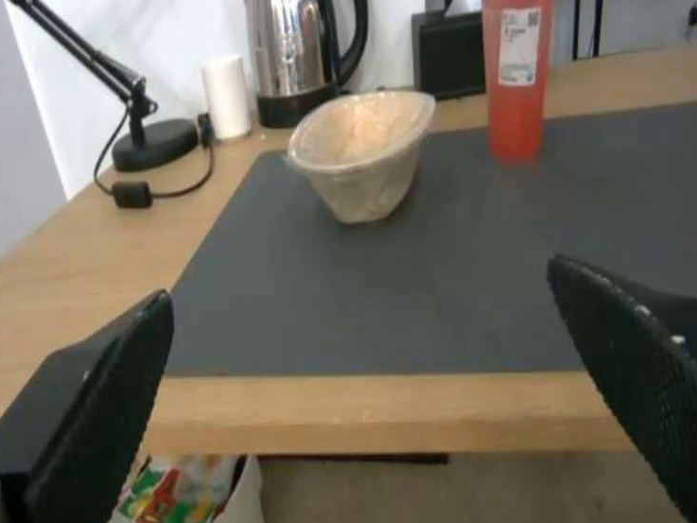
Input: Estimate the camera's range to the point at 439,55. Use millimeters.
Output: 741 mm
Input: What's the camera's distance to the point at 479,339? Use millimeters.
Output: 325 mm
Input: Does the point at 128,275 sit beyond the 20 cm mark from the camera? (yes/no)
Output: yes
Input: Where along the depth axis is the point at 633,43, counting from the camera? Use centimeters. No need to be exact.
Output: 295 cm
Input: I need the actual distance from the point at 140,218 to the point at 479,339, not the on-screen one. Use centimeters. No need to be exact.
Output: 44 cm
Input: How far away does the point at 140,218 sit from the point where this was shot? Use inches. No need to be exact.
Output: 23 in
